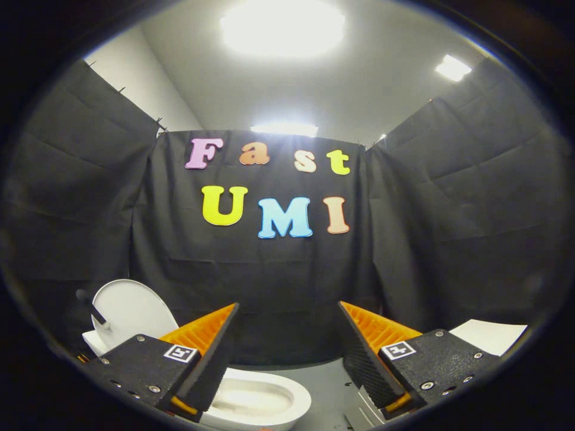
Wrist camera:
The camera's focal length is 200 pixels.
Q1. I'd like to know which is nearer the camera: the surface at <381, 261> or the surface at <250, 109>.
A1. The surface at <381, 261>

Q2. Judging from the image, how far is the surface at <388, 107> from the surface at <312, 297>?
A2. Roughly 3.22m

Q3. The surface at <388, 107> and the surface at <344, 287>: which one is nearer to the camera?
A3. The surface at <344, 287>

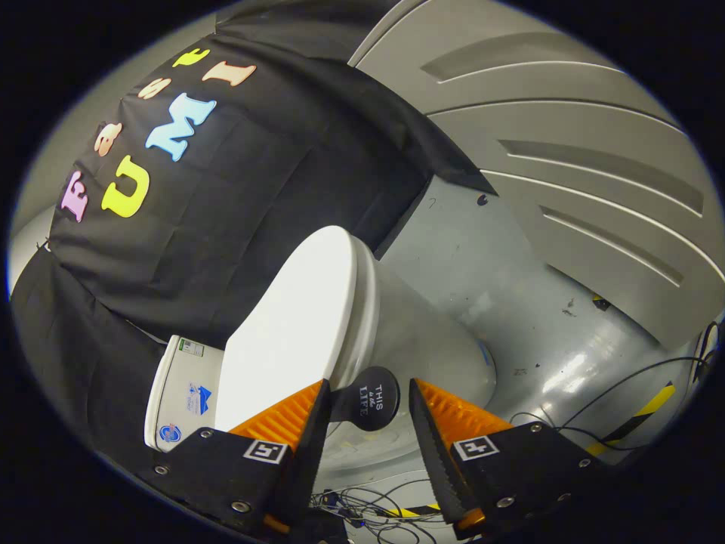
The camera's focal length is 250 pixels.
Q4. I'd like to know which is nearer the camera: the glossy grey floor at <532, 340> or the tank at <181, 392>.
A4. The tank

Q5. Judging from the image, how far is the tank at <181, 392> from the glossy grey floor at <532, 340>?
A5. Roughly 0.73m

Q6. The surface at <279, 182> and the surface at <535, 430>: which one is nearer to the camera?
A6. The surface at <535, 430>

